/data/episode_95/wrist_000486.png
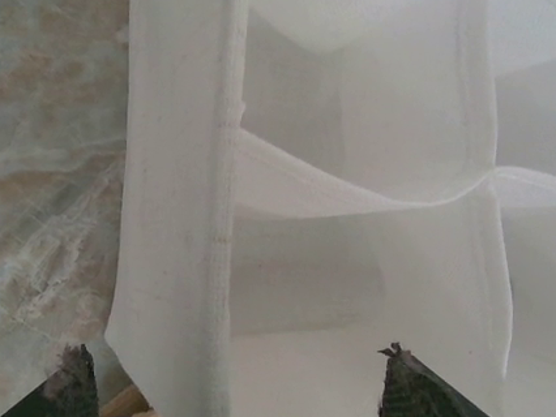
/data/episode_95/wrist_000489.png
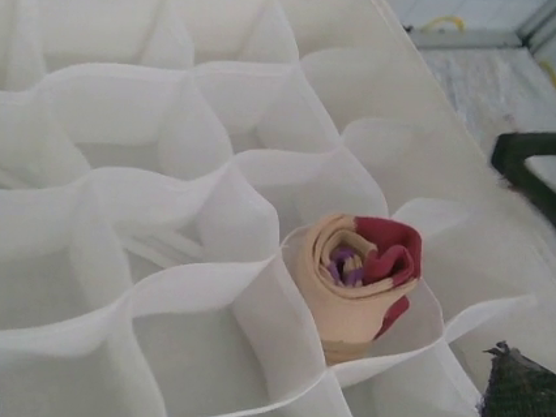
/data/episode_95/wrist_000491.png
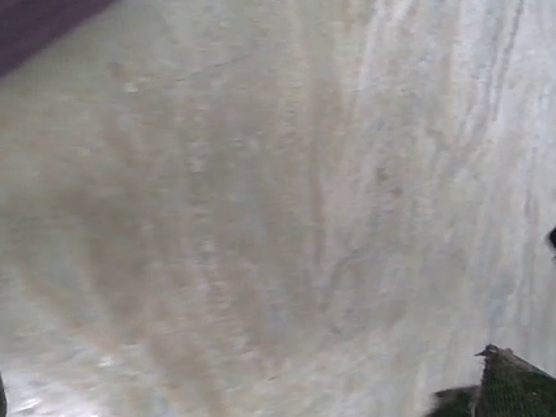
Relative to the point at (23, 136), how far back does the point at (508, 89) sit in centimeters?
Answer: 17.6
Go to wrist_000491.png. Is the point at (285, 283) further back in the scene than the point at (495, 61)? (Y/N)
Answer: N
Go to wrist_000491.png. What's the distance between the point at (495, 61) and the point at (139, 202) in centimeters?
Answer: 22.4
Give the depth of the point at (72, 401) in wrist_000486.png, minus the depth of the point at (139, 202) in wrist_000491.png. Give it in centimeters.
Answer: -6.2
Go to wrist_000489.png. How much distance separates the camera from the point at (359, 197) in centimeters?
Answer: 30.5
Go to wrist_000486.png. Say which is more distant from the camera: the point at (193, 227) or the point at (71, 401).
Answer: point at (193, 227)
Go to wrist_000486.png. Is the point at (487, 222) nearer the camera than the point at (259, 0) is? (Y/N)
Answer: Y
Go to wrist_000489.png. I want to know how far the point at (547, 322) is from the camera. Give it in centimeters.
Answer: 30.8
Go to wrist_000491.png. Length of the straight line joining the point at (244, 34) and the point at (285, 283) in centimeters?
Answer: 8.4
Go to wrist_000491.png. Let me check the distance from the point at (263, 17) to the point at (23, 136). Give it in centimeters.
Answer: 8.9
